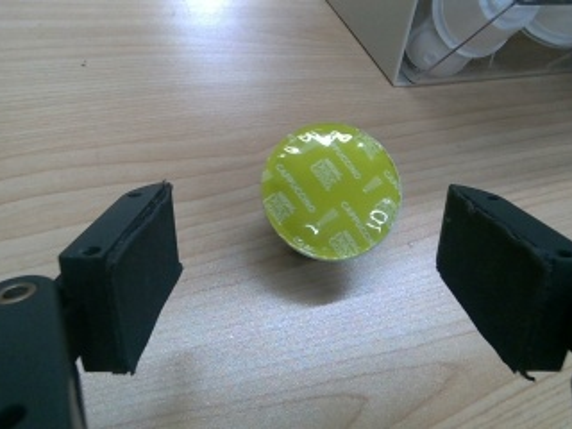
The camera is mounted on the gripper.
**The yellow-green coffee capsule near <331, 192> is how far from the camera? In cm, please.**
I'd say 14.3 cm.

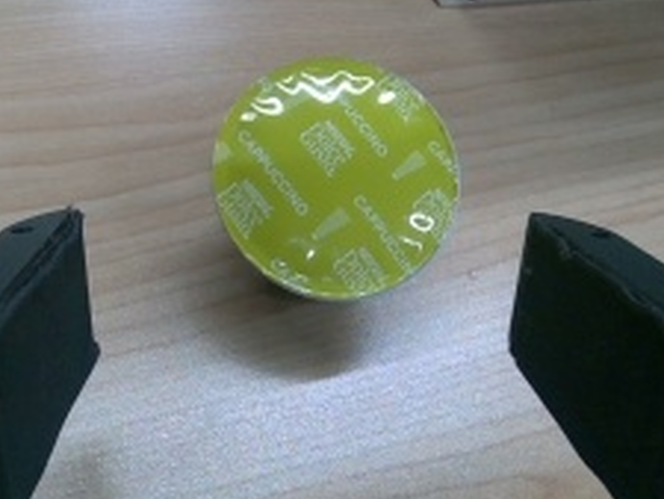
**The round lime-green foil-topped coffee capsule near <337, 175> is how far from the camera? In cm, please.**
I'd say 13.4 cm.

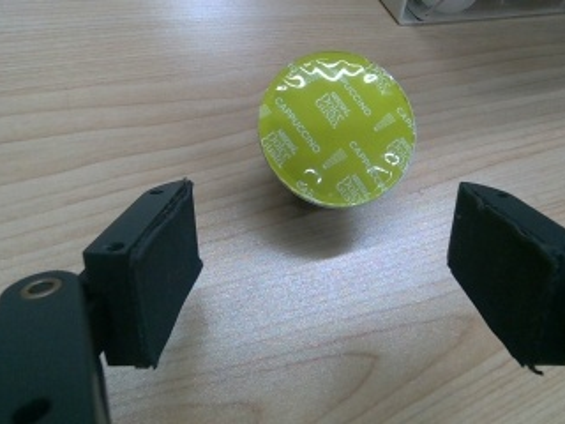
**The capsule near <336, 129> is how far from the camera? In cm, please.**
I'd say 12.3 cm.

